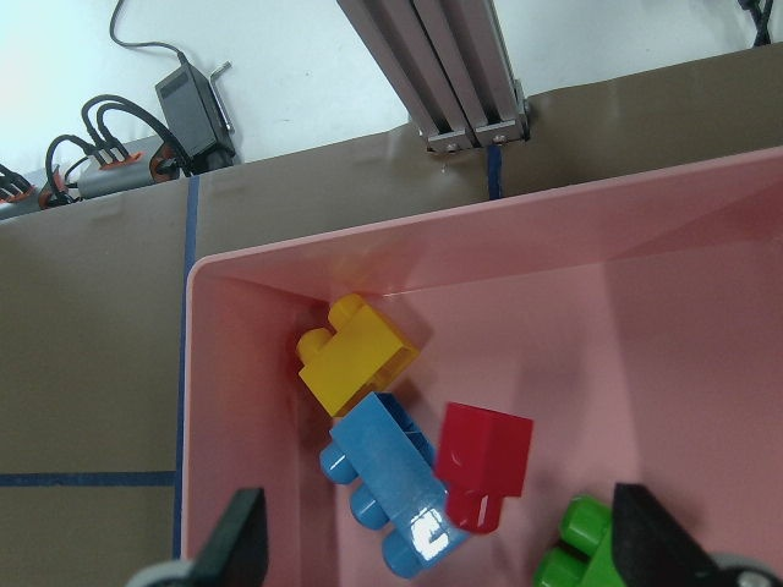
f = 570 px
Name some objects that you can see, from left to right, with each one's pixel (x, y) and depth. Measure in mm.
- black power adapter: [186, 98], 559 mm
- yellow toy block: [366, 351], 347 mm
- blue toy block: [377, 443], 331 mm
- red toy block: [482, 454], 247 mm
- green toy block: [586, 525], 289 mm
- pink plastic bin: [638, 319], 326 mm

